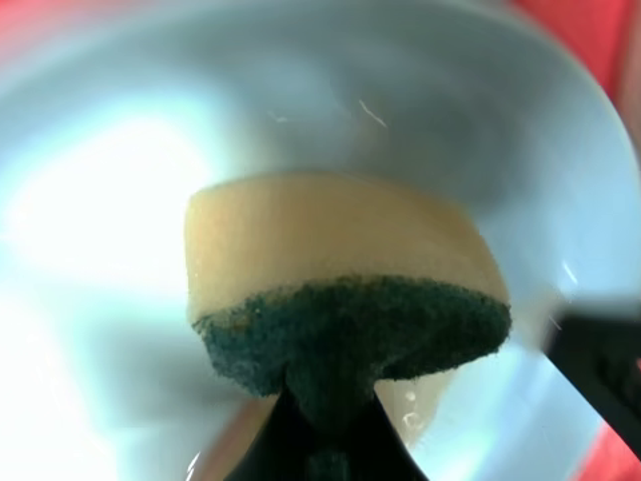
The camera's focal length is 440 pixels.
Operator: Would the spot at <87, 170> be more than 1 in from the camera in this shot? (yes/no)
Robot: Yes.
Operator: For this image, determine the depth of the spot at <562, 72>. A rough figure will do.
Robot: Roughly 10 cm.
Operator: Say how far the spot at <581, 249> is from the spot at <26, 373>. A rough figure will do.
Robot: They're about 15 cm apart.
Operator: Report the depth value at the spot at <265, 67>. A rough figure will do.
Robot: That's 8 cm.
